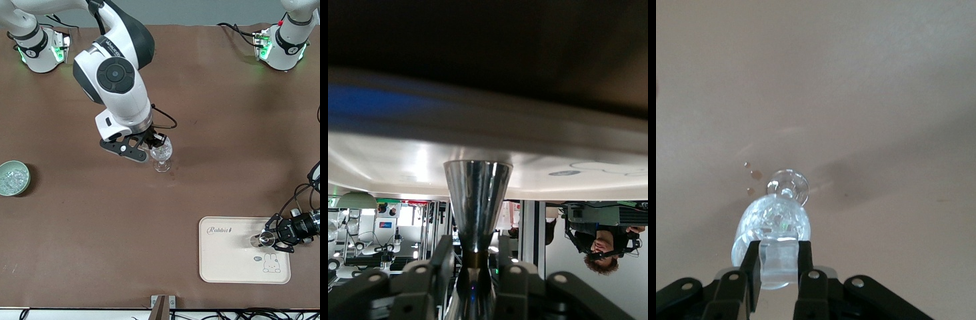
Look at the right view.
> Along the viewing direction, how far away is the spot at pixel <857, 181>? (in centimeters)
41.9 cm
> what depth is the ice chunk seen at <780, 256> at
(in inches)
5.6 in
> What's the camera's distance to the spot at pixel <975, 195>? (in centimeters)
42.4 cm
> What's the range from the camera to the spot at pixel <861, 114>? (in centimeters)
39.8 cm
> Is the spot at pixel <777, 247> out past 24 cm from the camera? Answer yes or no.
no
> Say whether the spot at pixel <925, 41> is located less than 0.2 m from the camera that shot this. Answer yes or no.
no
